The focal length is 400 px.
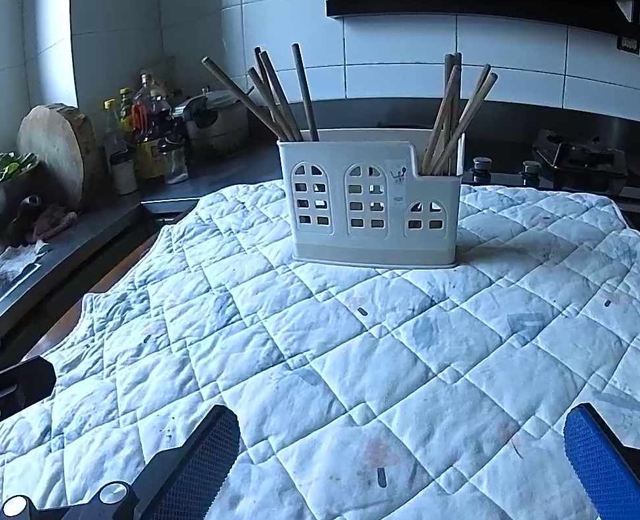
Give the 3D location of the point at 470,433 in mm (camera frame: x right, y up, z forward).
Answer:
(98, -117, 240)

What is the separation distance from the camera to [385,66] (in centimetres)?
110.0

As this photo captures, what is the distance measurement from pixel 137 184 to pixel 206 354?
0.817 metres

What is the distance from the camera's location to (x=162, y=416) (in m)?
0.290

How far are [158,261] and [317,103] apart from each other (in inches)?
33.01

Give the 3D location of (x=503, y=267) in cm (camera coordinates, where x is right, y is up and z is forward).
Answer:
(20.6, -0.6, 42.3)

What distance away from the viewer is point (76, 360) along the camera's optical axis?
0.367 meters

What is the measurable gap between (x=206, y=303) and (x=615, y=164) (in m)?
0.916

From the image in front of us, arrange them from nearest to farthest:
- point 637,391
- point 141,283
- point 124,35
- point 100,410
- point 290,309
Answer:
point 637,391, point 100,410, point 290,309, point 141,283, point 124,35

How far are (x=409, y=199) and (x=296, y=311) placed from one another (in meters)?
0.161

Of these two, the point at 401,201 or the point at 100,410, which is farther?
the point at 401,201

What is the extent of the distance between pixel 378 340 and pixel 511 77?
3.367 ft

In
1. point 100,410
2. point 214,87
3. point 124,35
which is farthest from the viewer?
point 214,87

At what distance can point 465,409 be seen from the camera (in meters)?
0.259

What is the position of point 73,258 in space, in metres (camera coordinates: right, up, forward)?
(-0.498, 0.015, 0.699)

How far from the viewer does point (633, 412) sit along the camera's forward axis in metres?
0.218

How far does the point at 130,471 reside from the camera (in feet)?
0.799

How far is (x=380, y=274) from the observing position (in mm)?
441

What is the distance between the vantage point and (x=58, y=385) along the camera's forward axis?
33.5 cm

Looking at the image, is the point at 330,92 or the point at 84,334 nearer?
the point at 84,334

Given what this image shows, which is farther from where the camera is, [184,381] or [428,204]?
[428,204]

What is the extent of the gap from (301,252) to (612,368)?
14.01 inches

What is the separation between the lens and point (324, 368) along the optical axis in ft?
1.045
